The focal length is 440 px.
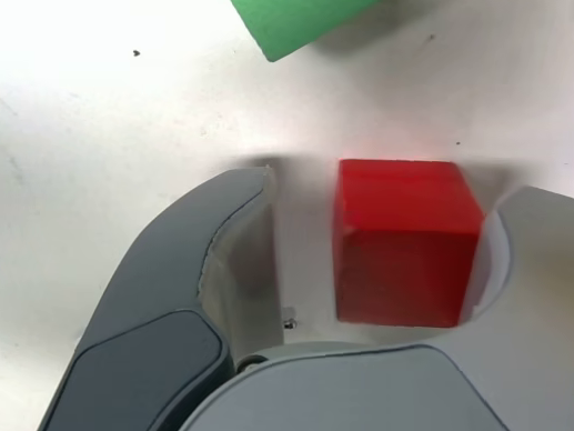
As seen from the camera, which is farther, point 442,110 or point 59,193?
point 59,193

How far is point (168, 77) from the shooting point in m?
0.136

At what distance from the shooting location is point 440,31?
0.407ft

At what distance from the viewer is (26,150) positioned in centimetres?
15.4

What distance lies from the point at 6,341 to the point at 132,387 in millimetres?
209

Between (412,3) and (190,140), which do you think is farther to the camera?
(190,140)

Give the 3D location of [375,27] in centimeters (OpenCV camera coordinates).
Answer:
(2.5, -5.4, 12.4)

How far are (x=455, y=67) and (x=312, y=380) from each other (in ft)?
0.354

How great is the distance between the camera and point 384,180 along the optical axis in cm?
13.4

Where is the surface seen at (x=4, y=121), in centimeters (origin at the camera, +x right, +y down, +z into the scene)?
(-10.0, -3.3, 14.8)

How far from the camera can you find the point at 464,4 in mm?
120

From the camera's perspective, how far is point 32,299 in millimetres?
203

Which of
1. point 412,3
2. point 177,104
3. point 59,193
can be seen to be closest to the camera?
point 412,3

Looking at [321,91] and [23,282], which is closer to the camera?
[321,91]

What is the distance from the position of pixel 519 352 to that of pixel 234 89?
4.25 inches

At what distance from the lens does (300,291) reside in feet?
0.621

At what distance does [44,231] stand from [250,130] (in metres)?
0.101

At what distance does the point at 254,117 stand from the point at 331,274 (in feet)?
0.247

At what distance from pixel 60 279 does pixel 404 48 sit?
17.2cm

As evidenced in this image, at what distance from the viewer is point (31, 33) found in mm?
129

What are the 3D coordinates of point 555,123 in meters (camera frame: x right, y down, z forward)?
(0.085, -0.029, 0.139)

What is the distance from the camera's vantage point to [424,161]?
148mm

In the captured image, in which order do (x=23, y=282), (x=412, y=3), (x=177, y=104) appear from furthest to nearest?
(x=23, y=282) > (x=177, y=104) > (x=412, y=3)
